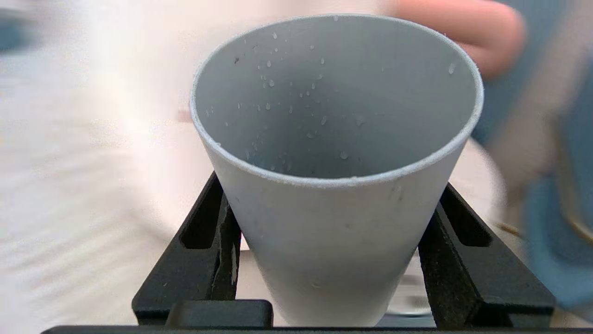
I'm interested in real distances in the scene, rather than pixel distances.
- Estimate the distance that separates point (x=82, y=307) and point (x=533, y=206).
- about 106.4 centimeters
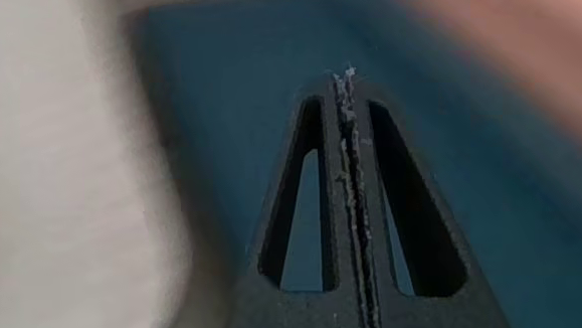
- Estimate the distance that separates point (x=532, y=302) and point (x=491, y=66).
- about 38.1 centimeters
